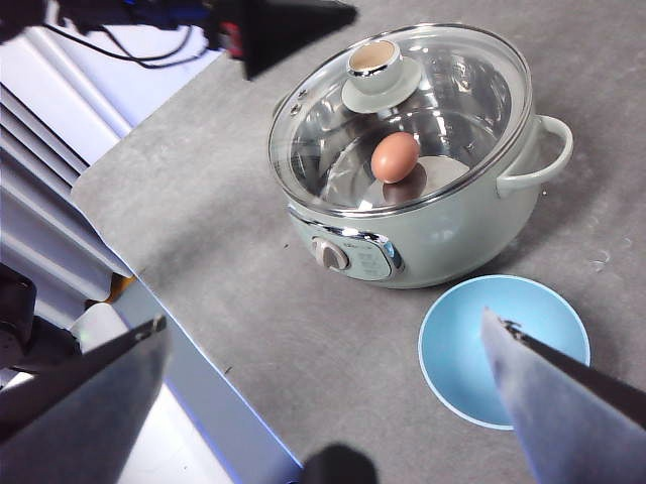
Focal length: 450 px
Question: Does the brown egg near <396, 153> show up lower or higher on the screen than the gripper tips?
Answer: higher

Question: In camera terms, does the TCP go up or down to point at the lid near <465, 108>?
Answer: up

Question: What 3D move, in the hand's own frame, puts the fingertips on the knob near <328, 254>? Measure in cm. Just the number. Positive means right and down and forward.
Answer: -0.2, +8.4, +25.4

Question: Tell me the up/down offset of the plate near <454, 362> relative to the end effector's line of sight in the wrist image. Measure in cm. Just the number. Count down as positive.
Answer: +16.0

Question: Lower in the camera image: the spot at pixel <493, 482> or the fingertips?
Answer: the spot at pixel <493, 482>

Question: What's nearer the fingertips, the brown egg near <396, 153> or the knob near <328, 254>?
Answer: knob

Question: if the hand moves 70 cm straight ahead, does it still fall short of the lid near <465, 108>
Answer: no

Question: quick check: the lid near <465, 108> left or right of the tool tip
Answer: right

